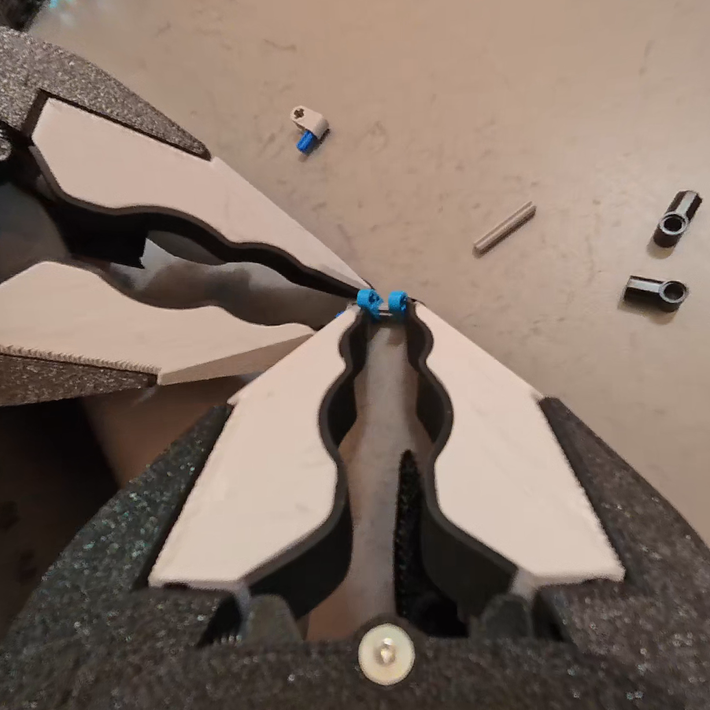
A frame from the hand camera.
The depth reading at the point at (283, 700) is 5 cm.
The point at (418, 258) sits 17 cm from the camera.
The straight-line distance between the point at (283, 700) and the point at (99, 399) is 18 cm.
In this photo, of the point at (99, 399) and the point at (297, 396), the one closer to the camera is the point at (297, 396).
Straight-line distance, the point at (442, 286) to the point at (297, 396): 8 cm.
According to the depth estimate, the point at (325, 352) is 11 cm from the camera.
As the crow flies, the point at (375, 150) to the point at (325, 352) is 11 cm.
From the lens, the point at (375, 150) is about 19 cm away.
